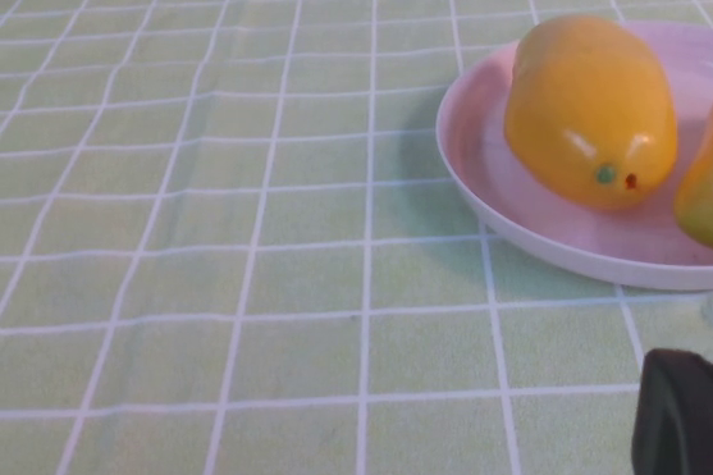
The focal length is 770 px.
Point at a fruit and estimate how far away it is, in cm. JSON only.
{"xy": [590, 120], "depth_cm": 29.5}
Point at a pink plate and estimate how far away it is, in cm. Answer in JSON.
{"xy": [638, 249], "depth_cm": 31.1}
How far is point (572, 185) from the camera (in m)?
0.308
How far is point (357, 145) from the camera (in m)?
0.382
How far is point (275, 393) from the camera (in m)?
0.272
